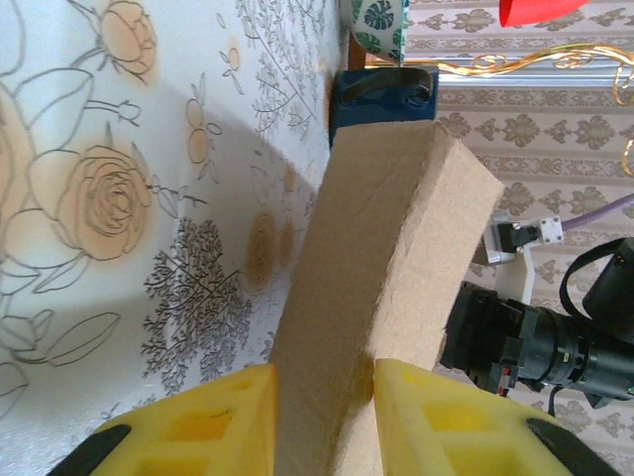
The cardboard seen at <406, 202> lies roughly 4.7 cm from the fingertips.
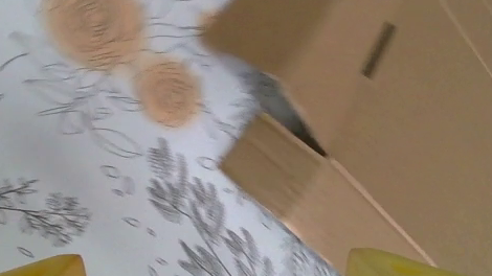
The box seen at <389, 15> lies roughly 18.9 cm from the fingertips.
